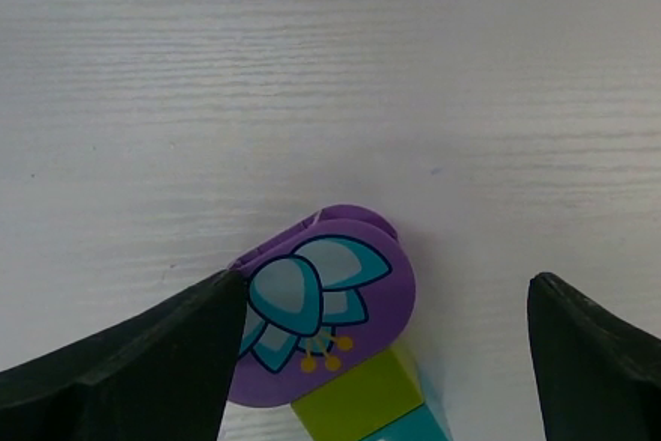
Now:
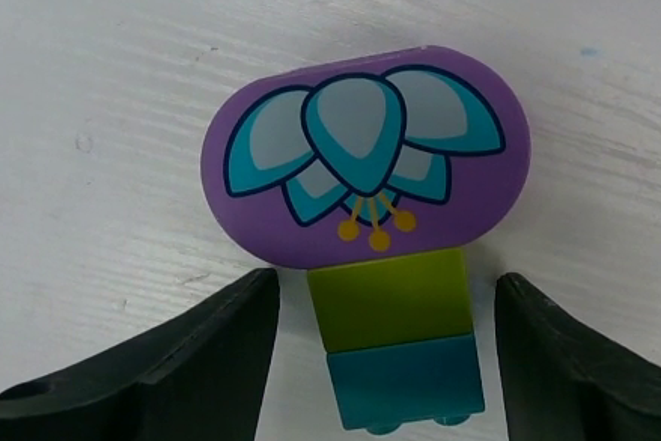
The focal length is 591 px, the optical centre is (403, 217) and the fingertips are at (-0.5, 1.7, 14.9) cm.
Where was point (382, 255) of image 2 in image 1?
[338, 373]
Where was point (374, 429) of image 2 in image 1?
out of view
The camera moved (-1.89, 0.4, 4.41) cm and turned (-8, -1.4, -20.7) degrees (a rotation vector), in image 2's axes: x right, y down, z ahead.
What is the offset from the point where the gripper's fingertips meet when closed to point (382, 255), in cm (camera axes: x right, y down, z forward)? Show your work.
Same point in image 1: (338, 373)
Lens distortion: small
Without the rotation = (338, 373) rotated by (8, 1.4, 20.7) degrees = (319, 259)
Disparity in x = 319 - 382 = -63 px
Pixels from centre = 319 - 403 = -84 px
Depth = (focal length * move right - pixels from centre * move ahead) / disparity = (591 * (-1.89) - (-84) * 4.41) / (-63) = (-1116.99 - (-370.44)) / (-63) = -746.55 / (-63) = 11.8 cm
Right of the camera = (x - centre x) * depth / focal length = (382 - 403) * 11.8 / 591 = -0.4 cm
Down from the camera = (y - centre y) * depth / focal length = (255 - 217) * 11.8 / 591 = 0.8 cm
Offset = (right, down, depth) - fingertips = (-0.4, 0.8, 11.8) - (-0.5, 1.7, 14.9) = (0.1, -0.9, -3.1) cm
Would the fingertips close on that exact spot? no
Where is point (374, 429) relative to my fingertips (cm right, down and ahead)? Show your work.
Same point in image 1: out of view, so can't triangulate
Depth by eye: about 13.0 cm
Right of the camera = (x - centre x) * depth / focal length = (374 - 403) * 13.0 / 591 = -0.6 cm
Down from the camera = (y - centre y) * depth / focal length = (429 - 217) * 13.0 / 591 = 4.7 cm
Offset = (right, down, depth) - fingertips = (-0.6, 4.7, 13.0) - (-0.5, 1.7, 14.9) = (-0.1, 3.0, -1.9) cm
Would the fingertips close on that exact spot? maybe
